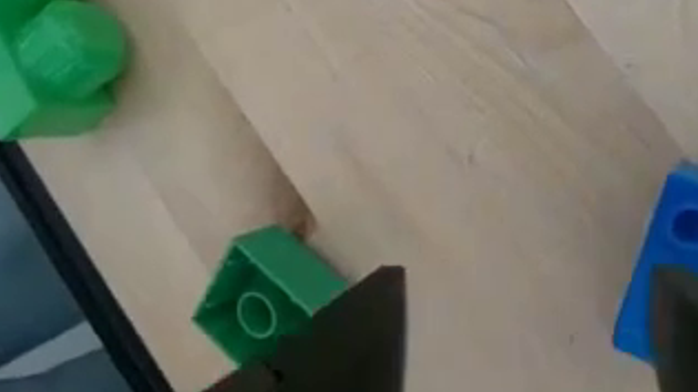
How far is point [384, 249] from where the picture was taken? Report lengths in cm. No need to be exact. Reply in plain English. From the lens, point [384, 249] is about 20 centimetres away.
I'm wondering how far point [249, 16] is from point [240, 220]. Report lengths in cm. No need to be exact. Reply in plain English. In the real scene, point [240, 220] and point [249, 16] are separated by 6 centimetres, point to point.
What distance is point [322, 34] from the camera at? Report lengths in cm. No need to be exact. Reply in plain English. Looking through the camera, point [322, 34] is about 20 centimetres away.
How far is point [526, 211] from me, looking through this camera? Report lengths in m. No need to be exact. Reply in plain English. The range from the camera to point [526, 211] is 0.17 metres.
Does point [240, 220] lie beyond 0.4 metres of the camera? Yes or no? no
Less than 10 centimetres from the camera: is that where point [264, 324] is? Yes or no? no
